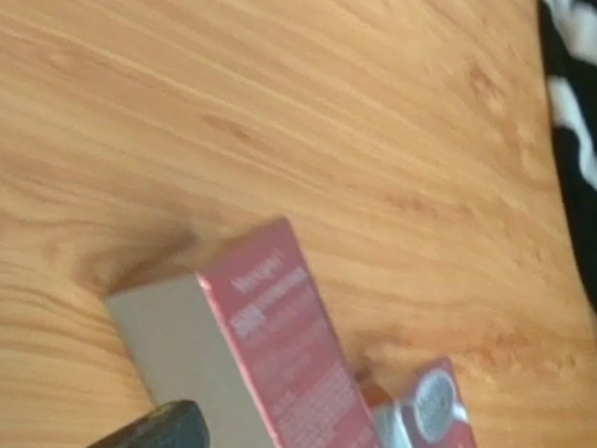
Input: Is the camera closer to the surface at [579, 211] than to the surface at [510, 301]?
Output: No
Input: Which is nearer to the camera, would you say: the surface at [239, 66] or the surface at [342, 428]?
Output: The surface at [342, 428]
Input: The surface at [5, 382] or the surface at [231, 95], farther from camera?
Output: The surface at [231, 95]
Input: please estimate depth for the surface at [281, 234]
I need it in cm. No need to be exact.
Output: 33 centimetres
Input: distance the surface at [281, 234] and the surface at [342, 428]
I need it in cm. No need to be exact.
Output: 7 centimetres
